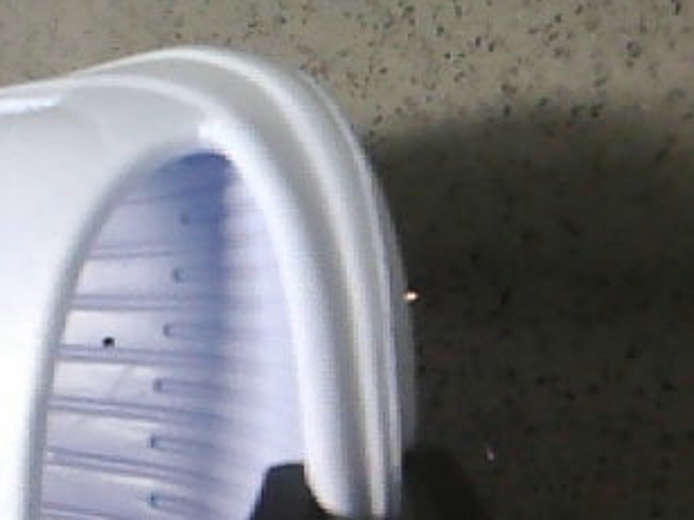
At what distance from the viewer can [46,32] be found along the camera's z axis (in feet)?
1.50

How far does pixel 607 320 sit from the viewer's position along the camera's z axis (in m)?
0.21

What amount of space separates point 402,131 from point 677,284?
91 mm

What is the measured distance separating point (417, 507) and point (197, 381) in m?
0.06

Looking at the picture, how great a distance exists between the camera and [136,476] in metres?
0.15

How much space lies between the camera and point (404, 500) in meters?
0.10

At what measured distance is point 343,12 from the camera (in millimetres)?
301

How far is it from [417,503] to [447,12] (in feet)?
0.62

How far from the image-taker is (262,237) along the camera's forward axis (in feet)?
0.46

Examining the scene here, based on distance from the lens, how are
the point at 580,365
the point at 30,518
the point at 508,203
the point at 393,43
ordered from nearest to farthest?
1. the point at 30,518
2. the point at 580,365
3. the point at 508,203
4. the point at 393,43

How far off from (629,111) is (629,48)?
0.047ft

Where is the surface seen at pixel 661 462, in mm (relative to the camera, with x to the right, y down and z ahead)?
(54, 35, 189)

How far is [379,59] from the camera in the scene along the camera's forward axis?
282mm

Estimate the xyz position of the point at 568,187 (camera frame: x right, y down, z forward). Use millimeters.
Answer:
(45, -15, 222)

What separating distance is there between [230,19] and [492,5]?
0.11 m

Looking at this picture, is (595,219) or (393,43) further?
(393,43)

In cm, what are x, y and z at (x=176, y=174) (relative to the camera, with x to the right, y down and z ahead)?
(-2.2, -1.1, 14.3)

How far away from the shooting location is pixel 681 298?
195 mm

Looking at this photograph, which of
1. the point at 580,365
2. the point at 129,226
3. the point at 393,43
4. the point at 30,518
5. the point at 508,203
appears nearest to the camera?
the point at 30,518

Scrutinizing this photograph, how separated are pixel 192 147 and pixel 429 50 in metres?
0.15

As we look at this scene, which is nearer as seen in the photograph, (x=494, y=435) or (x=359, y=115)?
(x=494, y=435)

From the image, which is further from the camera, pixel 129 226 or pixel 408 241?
pixel 408 241

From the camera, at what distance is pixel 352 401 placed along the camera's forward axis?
0.10 metres
